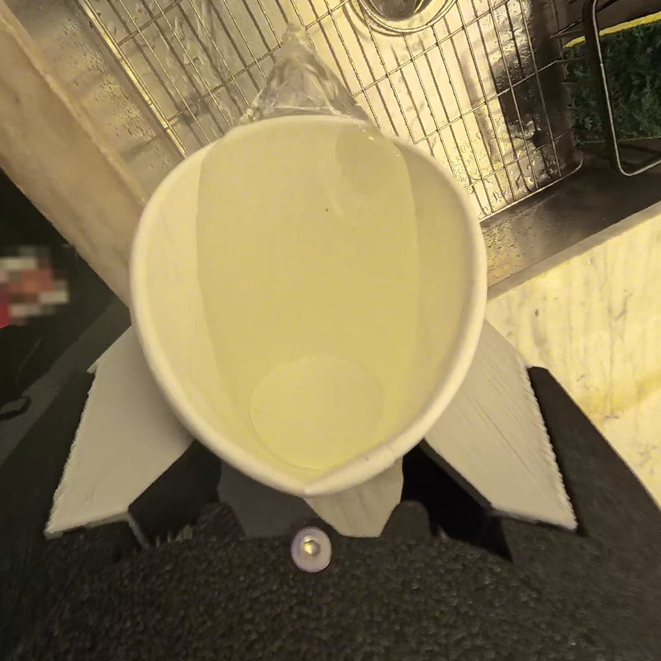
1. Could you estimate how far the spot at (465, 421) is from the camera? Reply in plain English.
That's 0.078 m.
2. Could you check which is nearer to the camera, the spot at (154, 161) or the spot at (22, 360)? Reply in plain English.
Closer: the spot at (154, 161)
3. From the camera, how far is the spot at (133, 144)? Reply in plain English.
Looks like 0.398 m.
